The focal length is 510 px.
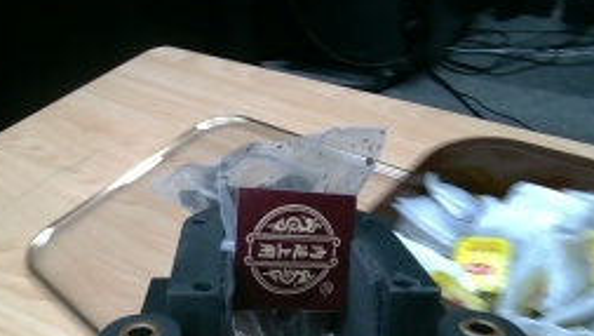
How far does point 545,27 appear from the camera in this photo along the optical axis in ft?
6.98

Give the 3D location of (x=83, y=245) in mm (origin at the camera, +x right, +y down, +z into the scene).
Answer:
(-174, 63, 395)

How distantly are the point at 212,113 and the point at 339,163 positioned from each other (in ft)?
1.44

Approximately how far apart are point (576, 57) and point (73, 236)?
1.95 meters

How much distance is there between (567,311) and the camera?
248mm

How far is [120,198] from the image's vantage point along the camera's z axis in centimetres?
44.0

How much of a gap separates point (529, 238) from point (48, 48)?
1352 millimetres

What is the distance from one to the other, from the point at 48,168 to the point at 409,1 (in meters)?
1.44

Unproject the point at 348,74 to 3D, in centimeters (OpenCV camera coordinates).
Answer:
(16.8, -31.7, 181.0)

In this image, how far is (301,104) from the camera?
53.4cm

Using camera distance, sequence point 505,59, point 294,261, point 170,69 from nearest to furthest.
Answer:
point 294,261 < point 170,69 < point 505,59

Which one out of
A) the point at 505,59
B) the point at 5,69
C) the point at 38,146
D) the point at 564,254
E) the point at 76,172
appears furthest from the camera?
the point at 505,59

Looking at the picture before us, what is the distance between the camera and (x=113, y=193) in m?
0.45

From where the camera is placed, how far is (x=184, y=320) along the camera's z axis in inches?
2.82

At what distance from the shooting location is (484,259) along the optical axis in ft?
0.92

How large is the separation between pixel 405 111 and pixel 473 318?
43.6 cm

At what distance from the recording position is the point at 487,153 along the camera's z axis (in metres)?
0.34

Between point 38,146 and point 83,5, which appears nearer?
point 38,146

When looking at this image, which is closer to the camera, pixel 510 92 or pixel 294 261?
pixel 294 261

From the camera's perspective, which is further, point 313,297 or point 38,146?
point 38,146

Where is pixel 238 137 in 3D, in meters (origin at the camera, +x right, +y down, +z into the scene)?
(-0.059, -0.029, 0.499)

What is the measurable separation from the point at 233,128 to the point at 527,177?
0.28 meters

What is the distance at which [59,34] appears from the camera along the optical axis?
4.389ft
